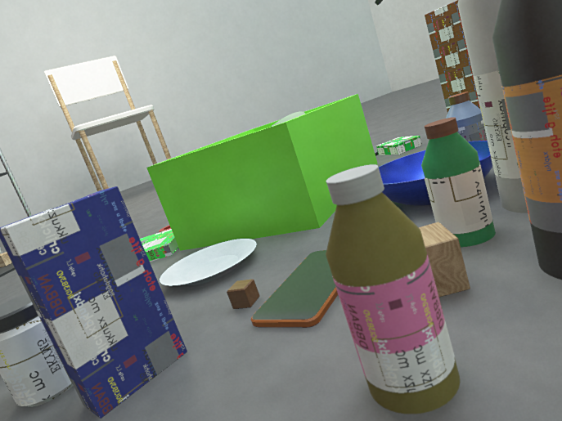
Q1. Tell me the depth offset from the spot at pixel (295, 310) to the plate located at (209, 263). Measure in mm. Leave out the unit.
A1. 244

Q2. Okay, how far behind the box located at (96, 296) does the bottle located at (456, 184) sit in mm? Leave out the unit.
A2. 62

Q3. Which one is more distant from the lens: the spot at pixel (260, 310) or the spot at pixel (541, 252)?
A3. spot at pixel (260, 310)

